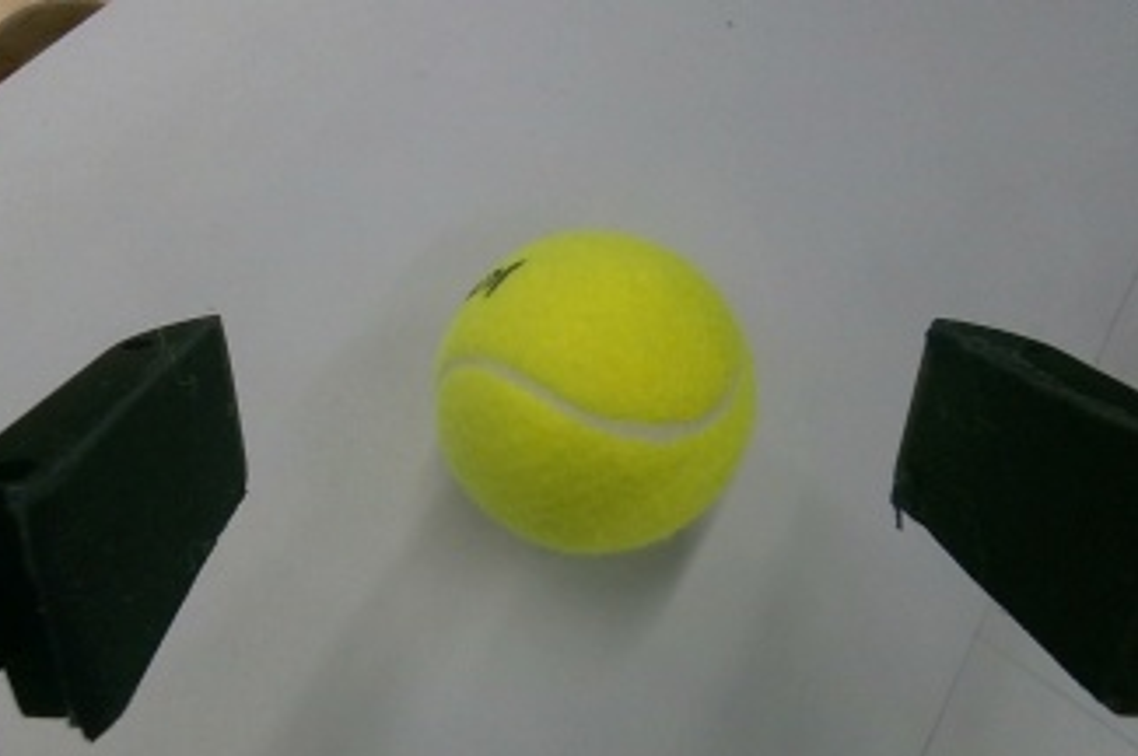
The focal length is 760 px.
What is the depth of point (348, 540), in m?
0.18
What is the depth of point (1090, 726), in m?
0.18
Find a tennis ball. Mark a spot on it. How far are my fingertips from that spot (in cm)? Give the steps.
Where the fingertips would meet: at (555, 387), depth: about 10.8 cm
Tennis ball: at (597, 365), depth: about 13.3 cm
Ahead = object depth - fingertip depth = 13.3 - 10.8 = 2.5 cm
Right of the fingertips: about 0.8 cm
Down from the fingertips: about -0.5 cm
Total distance = sqrt(ahead^2 + right^2 + down^2) = sqrt(2.5^2 + 0.8^2 + (-0.5)^2) = 2.7 cm
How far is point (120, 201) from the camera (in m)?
0.21
